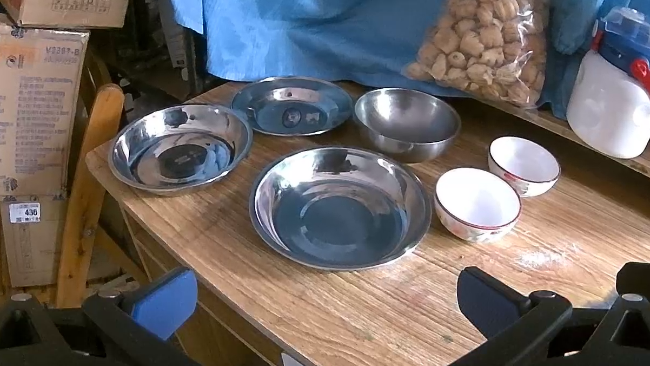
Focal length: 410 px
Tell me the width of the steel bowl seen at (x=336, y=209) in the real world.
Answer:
~6.5 inches
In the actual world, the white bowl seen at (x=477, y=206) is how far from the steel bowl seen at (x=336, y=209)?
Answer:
~5.5 inches
